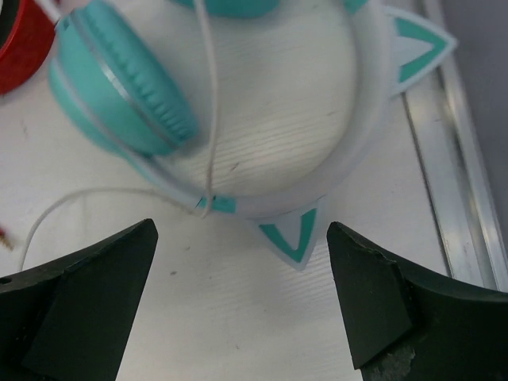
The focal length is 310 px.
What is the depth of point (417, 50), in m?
0.183
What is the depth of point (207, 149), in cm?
22.3
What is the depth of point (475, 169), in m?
0.224
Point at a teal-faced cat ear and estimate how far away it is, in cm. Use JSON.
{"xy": [422, 44], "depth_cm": 18.3}
